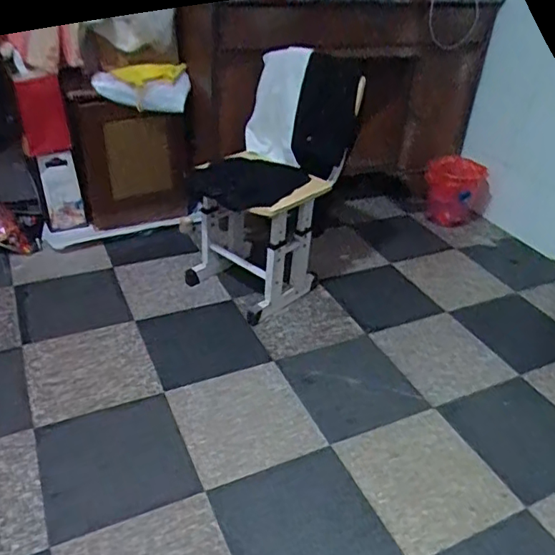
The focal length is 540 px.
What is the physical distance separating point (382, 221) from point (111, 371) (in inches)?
52.66

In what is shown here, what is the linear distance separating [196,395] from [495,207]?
185.9 centimetres

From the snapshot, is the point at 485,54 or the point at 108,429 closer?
the point at 108,429

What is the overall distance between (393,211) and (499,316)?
0.730 meters

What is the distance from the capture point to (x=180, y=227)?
2.025 m

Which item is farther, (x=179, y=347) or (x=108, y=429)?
(x=179, y=347)

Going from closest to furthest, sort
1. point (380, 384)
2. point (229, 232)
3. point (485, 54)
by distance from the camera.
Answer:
point (380, 384) < point (229, 232) < point (485, 54)

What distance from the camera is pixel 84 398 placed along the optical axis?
51.68 inches

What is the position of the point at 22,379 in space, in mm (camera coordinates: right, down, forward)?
(-638, 255, 1346)

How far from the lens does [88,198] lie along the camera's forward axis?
184.0 centimetres

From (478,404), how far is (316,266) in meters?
0.700

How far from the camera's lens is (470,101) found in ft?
7.667

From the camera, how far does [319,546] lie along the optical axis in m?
1.054

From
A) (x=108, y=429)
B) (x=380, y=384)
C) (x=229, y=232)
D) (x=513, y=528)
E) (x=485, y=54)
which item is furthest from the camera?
(x=485, y=54)

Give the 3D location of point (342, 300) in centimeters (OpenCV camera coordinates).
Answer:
(22.5, 8.0, 185.2)

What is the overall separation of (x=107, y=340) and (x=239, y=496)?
0.605m

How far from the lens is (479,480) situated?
120.9 cm

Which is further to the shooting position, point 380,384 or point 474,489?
point 380,384

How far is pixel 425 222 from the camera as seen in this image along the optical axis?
2286mm

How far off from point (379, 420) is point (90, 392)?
2.399 feet

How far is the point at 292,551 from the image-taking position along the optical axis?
1.044 metres

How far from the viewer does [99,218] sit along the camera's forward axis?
75.64 inches

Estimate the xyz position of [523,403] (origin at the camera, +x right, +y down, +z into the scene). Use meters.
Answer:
(0.662, 0.339, 1.446)
